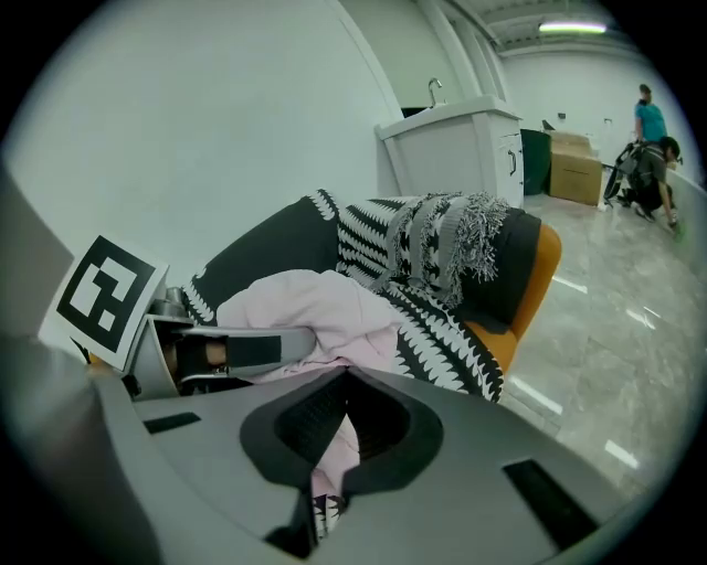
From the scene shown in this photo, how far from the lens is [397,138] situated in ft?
1.85

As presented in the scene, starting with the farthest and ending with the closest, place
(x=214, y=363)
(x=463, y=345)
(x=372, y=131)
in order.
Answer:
1. (x=372, y=131)
2. (x=463, y=345)
3. (x=214, y=363)

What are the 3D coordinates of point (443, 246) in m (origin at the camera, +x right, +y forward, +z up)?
(0.161, 0.268, 0.066)

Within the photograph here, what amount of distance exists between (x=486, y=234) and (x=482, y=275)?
0.210 feet

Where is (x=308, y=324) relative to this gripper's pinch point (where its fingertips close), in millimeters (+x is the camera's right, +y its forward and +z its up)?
(-31, 36, 17)

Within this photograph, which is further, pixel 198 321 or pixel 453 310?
pixel 198 321

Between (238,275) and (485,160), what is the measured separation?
34.86 inches

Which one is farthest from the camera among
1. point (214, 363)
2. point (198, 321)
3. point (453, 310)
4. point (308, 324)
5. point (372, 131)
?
point (372, 131)

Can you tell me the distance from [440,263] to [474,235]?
87 millimetres

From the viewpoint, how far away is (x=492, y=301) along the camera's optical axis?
0.24 metres

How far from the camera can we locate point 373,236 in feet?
1.37

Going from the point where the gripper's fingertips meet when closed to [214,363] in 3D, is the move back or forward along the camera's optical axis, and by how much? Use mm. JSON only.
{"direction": "back", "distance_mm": 20}

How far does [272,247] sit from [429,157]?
0.68 m

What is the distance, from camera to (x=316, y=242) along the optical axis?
542 millimetres

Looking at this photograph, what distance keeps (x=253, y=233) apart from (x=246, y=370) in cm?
50.6

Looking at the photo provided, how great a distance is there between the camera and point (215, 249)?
46.9cm

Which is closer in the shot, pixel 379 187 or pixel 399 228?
pixel 399 228

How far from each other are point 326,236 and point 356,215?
133 mm

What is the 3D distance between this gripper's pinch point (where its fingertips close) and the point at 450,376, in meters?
0.23

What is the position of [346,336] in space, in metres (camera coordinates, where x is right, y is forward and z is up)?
(-0.005, 0.146, -0.047)

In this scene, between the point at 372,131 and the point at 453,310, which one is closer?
the point at 453,310

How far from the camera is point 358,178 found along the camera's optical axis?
63.7 cm

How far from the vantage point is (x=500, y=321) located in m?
0.25

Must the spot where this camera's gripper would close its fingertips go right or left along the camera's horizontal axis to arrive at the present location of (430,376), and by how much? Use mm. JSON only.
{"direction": "right", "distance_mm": 137}

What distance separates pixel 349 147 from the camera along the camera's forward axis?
0.57m

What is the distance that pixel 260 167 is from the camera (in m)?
0.45

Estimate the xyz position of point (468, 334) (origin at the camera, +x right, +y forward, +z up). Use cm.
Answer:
(20.9, 25.6, -9.1)
